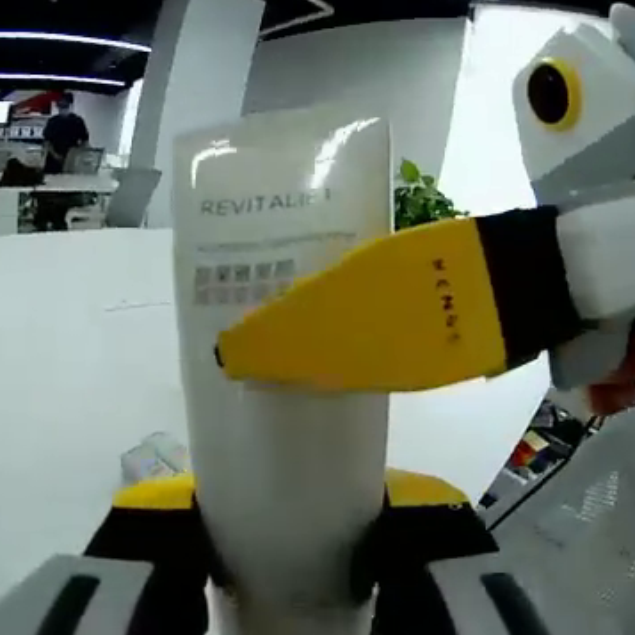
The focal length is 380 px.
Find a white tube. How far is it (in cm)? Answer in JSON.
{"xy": [276, 191], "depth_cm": 7.2}
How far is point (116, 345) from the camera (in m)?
0.469
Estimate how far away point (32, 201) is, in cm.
203.7
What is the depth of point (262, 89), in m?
3.533
